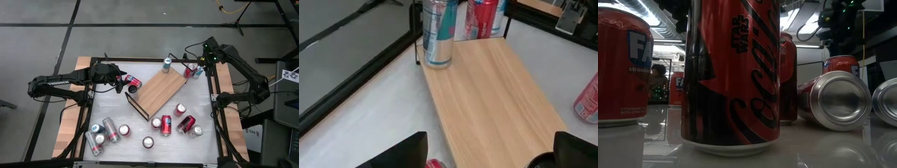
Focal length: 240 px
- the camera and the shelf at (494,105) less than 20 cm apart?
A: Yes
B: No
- B
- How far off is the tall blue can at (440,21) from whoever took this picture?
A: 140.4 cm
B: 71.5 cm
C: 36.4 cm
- C
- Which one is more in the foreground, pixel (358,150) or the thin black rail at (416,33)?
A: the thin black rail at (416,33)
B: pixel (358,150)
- B
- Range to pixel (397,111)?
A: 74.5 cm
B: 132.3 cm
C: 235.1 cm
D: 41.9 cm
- D
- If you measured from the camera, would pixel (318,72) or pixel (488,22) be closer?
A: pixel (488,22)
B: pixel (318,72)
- A
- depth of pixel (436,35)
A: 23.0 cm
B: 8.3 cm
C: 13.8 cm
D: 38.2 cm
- D
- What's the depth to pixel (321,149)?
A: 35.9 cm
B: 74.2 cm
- A
